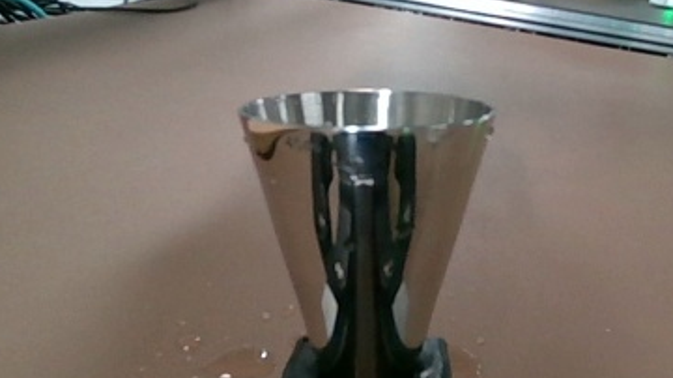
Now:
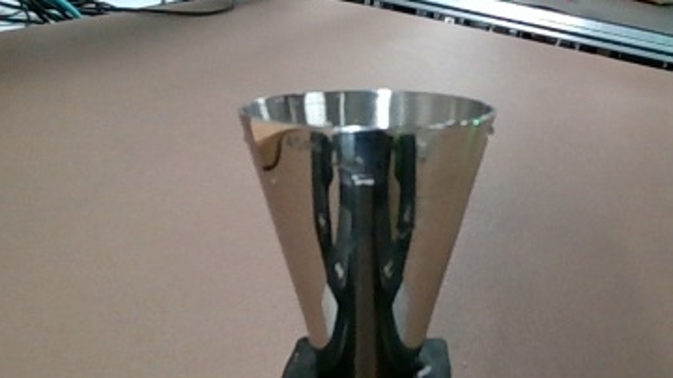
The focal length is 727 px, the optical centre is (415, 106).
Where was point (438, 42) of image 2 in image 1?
[400, 32]
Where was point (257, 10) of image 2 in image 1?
[220, 6]
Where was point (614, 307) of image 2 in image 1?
[582, 249]
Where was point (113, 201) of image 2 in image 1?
[103, 176]
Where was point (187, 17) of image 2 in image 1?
[152, 14]
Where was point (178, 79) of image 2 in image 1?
[151, 70]
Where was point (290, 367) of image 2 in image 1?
on the gripper
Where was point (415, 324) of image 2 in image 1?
on the gripper
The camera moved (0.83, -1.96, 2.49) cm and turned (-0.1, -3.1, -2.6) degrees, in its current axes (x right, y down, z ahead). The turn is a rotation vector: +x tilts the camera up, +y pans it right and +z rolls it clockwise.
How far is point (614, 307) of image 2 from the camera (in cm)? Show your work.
Same point in image 1: (582, 249)
Lens distortion: small
Without the rotation = (582, 249) rotated by (0.1, 3.1, 2.6) degrees = (617, 258)
Disparity in y = 258 - 307 = -49 px
Pixels from centre = 258 - 106 = 152 px
Depth = (focal length * move down - pixels from centre * move ahead) / disparity = (727 * (-1.96) - 152 * 2.49) / (-49) = (-1424.92 - 378.48) / (-49) = -1803.4 / (-49) = 36.8 cm
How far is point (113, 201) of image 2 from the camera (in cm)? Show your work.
Same point in image 1: (103, 176)
Lens distortion: small
Without the rotation = (103, 176) rotated by (0.1, 3.1, 2.6) degrees = (146, 160)
Disparity in y = 160 - 201 = -41 px
Pixels from centre = 160 - 106 = 54 px
Depth = (focal length * move down - pixels from centre * move ahead) / disparity = (727 * (-1.96) - 54 * 2.49) / (-41) = (-1424.92 - 134.46) / (-41) = -1559.38 / (-41) = 38.0 cm
